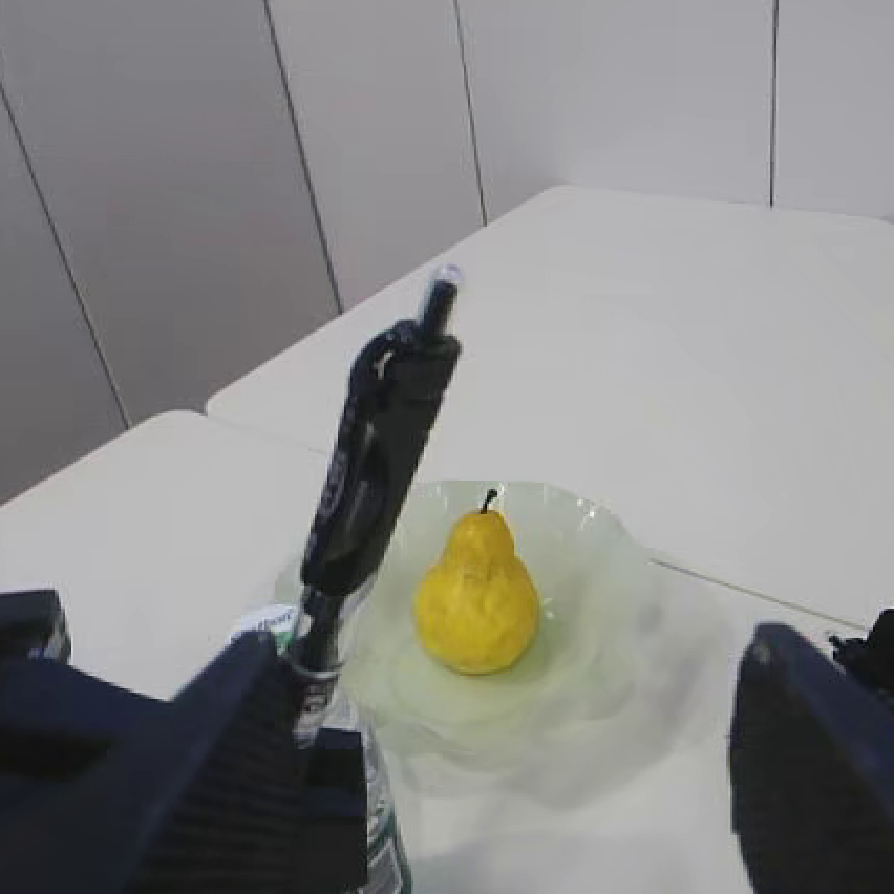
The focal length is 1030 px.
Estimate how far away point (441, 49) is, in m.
1.359
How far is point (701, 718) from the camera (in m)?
0.550
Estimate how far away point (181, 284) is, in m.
1.476
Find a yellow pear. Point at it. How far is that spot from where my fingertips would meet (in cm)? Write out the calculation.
Where the fingertips would meet: at (504, 655), depth ≈ 12.1 cm
Yellow pear: at (475, 605), depth ≈ 56.6 cm
Ahead = object depth − fingertip depth = 56.6 − 12.1 = 44.5 cm
Right of the fingertips ≈ -2.0 cm
Down from the fingertips ≈ 6.6 cm
Straight-line distance = √(ahead² + right² + down²) = √(44.5² + (-2.0)² + 6.6²) = 45.0 cm
